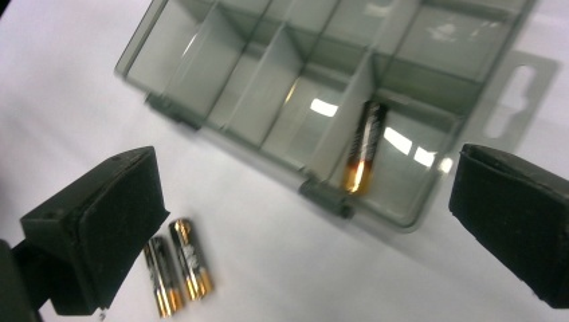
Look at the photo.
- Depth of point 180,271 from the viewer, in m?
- Roughly 0.188 metres from the viewpoint.
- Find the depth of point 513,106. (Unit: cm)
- About 14.3 centimetres.
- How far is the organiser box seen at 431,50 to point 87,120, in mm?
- Straight line: 268 millimetres.
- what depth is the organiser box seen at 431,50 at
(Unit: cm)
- Approximately 16.1 centimetres.
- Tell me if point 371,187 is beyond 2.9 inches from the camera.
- Yes
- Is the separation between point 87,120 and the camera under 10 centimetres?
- No
